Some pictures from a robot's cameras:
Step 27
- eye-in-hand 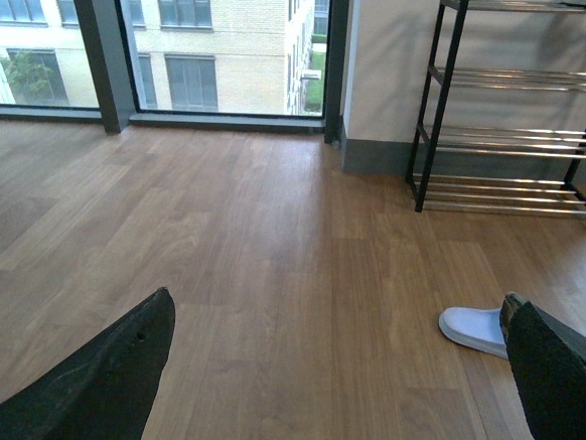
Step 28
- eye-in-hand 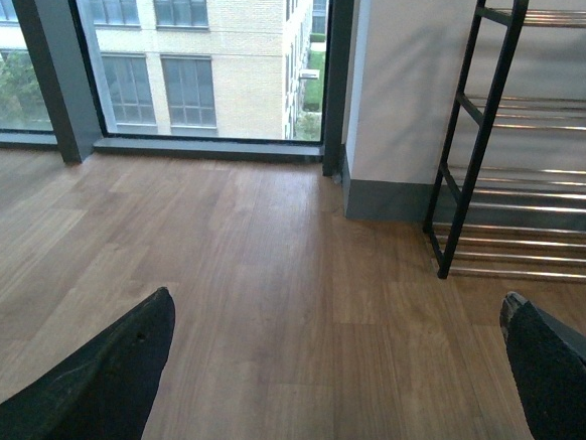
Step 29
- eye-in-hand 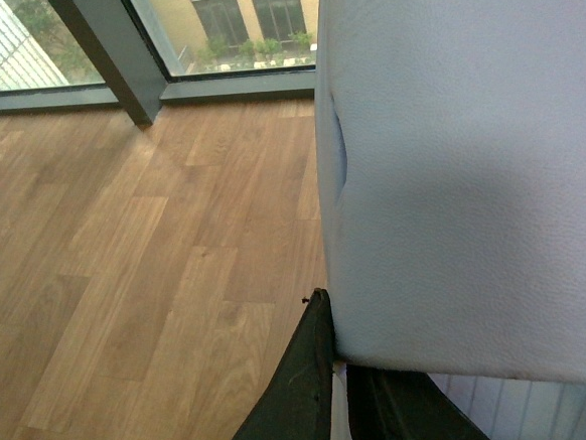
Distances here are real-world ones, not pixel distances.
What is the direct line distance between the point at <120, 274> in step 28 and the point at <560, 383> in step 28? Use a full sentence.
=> distance from the point at <120, 274> in step 28 to the point at <560, 383> in step 28 is roughly 90.4 cm
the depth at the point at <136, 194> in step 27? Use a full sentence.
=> The camera sees the point at <136, 194> in step 27 at a depth of 115.6 cm.
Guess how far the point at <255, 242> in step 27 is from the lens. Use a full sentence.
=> The camera is separated from the point at <255, 242> in step 27 by 96.0 cm.
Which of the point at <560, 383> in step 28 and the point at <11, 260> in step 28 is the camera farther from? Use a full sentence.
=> Depth comparison of the point at <560, 383> in step 28 and the point at <11, 260> in step 28: the farther is the point at <11, 260> in step 28.
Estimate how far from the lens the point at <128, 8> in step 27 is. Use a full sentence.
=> The z-distance from the camera to the point at <128, 8> in step 27 is 148.3 cm.
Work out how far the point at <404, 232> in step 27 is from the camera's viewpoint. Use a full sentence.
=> Measured from the camera, the point at <404, 232> in step 27 is 99.1 cm away.
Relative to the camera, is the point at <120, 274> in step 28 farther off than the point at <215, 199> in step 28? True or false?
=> false
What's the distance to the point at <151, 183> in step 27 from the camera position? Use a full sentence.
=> The image puts the point at <151, 183> in step 27 at a depth of 122.1 cm.
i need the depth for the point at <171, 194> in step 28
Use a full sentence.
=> The depth of the point at <171, 194> in step 28 is 117.5 cm.
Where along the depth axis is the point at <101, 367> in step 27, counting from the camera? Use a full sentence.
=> The distance from the camera to the point at <101, 367> in step 27 is 7.1 cm.
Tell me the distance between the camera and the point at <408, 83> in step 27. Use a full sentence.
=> The camera sees the point at <408, 83> in step 27 at a depth of 111.2 cm.
